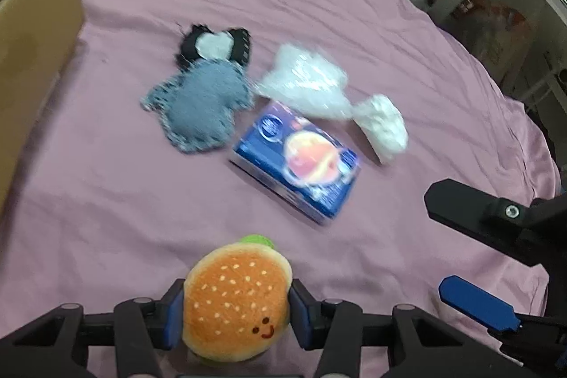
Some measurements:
Q: Does the blue plush at (x=194, y=103) fit in 27 millimeters of space side to side? True or false?
A: false
Q: teleop here, will the blue packet at (x=287, y=152) fit between the pads at 170 millimeters open? True or false?
A: true
Q: Kindly provide the distance between the pink bedspread at (x=110, y=214) and the blue packet at (x=287, y=152).
A: I'd say 108 millimeters.
